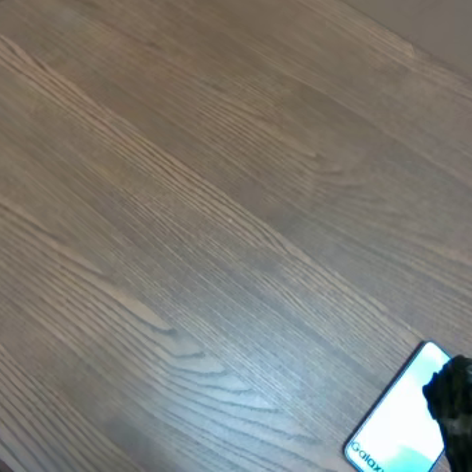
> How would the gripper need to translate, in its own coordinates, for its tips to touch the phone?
right 19.9 centimeters / down 31.3 centimeters / forward 22.7 centimeters
